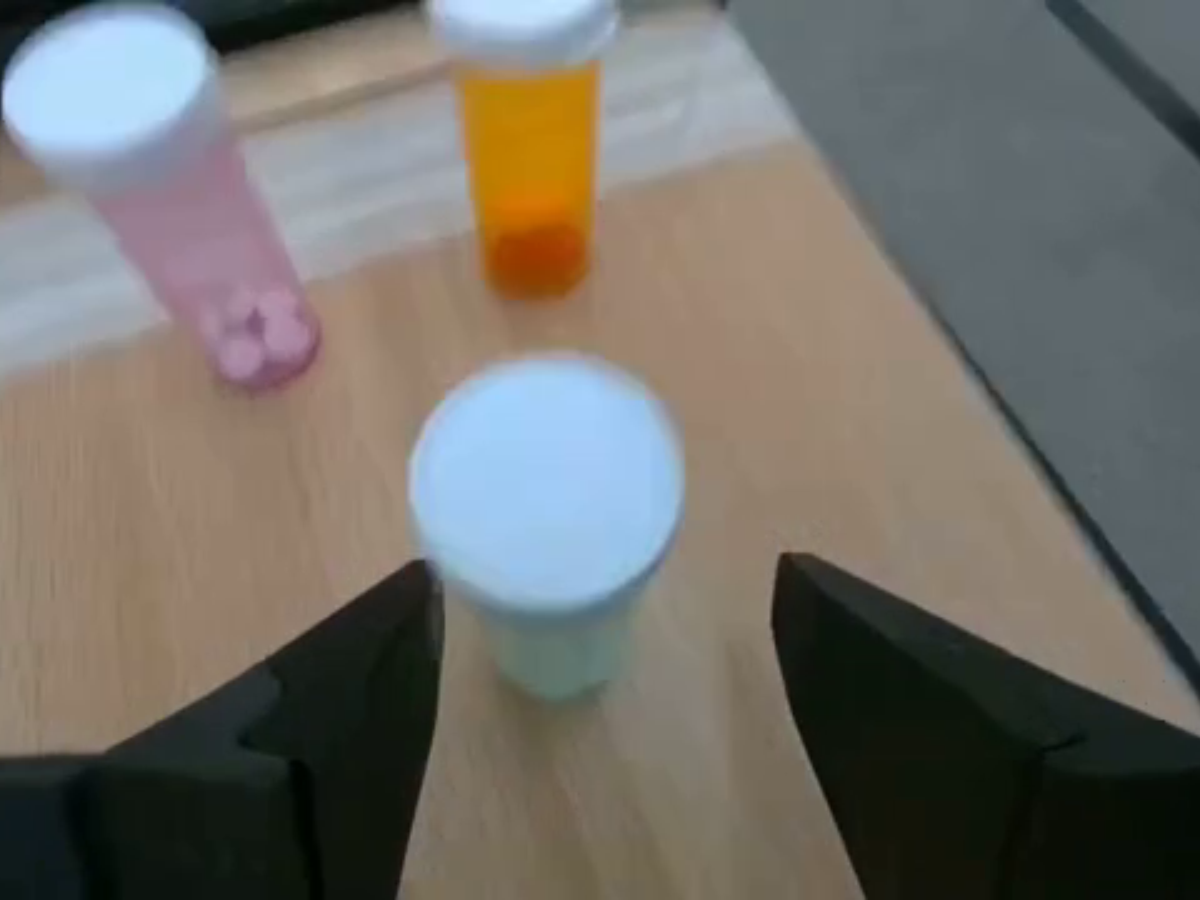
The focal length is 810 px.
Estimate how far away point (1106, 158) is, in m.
1.371
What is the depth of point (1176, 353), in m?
1.191
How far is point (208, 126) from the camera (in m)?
0.105
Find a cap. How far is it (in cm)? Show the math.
Position in the image: (543, 466)
Opposite edges: (411, 486), (683, 486)
Apparent span = 683 - 411 = 272 px
Real span: about 2.5 cm
Depth = focal length * real span / apparent span = 810 * 2.5 / 272 = 7.4 cm
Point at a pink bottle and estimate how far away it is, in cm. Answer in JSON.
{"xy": [116, 121], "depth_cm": 9.8}
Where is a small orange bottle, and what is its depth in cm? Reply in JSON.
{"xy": [528, 46], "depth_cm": 10.6}
